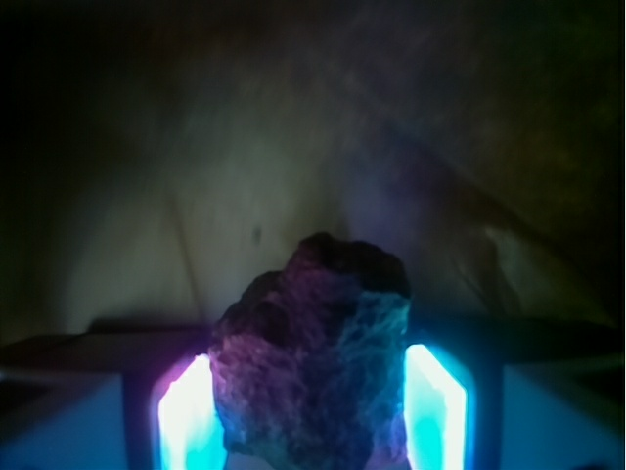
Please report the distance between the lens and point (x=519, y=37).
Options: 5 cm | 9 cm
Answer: 9 cm
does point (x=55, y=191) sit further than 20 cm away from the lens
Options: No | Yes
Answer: No
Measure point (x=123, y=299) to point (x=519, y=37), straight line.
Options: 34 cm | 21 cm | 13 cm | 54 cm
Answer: 13 cm
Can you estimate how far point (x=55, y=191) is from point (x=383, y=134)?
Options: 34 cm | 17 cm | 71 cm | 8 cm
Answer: 8 cm
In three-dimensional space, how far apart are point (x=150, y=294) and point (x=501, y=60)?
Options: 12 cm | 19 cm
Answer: 12 cm
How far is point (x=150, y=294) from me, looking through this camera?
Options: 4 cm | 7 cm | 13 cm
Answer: 7 cm
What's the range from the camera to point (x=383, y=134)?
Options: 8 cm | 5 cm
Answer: 8 cm
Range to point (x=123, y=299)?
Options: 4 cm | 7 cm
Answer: 7 cm
